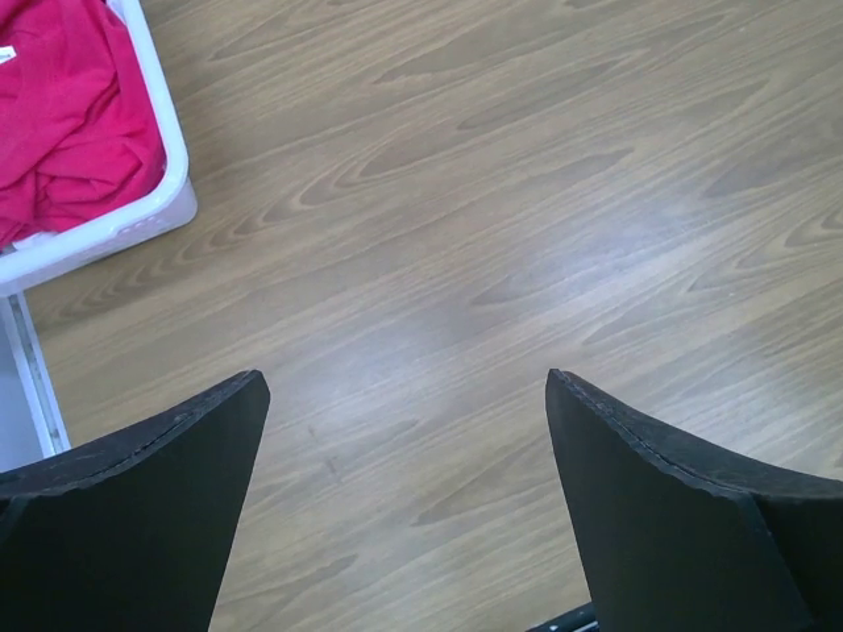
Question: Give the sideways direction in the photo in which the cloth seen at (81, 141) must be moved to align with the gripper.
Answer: right

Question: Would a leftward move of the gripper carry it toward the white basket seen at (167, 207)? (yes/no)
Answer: yes

